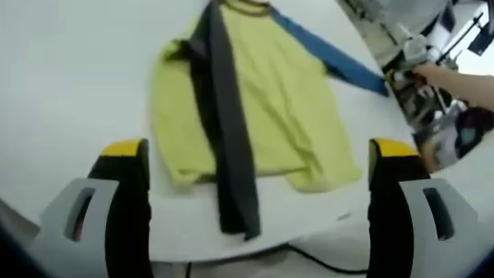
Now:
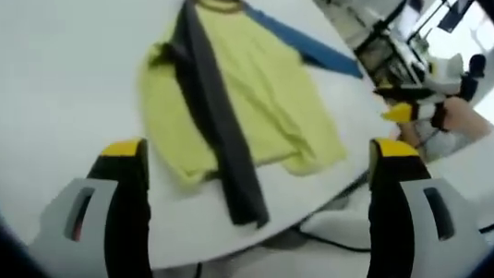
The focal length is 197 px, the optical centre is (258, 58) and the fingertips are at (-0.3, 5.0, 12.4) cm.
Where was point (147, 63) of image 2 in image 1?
[162, 58]
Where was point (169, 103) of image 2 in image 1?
[179, 100]
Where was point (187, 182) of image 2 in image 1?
[180, 181]
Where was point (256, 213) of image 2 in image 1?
[248, 224]
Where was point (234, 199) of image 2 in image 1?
[226, 206]
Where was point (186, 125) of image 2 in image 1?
[193, 124]
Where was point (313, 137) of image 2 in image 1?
[324, 152]
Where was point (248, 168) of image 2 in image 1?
[248, 176]
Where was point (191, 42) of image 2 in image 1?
[211, 41]
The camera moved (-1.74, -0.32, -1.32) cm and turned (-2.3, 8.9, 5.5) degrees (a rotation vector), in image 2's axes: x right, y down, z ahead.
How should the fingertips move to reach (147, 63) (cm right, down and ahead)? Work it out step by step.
Match in image 1: (162, 58)
Lens distortion: too large to triangulate
Estimated depth ≈ 24.4 cm
Right of the camera ≈ -15.5 cm
Down from the camera ≈ 0.6 cm
From the fingertips = (right, down, depth) - fingertips = (-15.5, 0.6, 24.4) - (-0.3, 5.0, 12.4) = (-15.2, -4.4, 12.0) cm
Is that point where the fingertips would close? no
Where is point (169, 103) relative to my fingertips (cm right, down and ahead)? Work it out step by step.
Match in image 1: (179, 100)
Lens distortion: too large to triangulate
Estimated depth ≈ 23.2 cm
Right of the camera ≈ -11.5 cm
Down from the camera ≈ 5.8 cm
From the fingertips = (right, down, depth) - fingertips = (-11.5, 5.8, 23.2) - (-0.3, 5.0, 12.4) = (-11.2, 0.8, 10.8) cm
Is that point where the fingertips would close? no
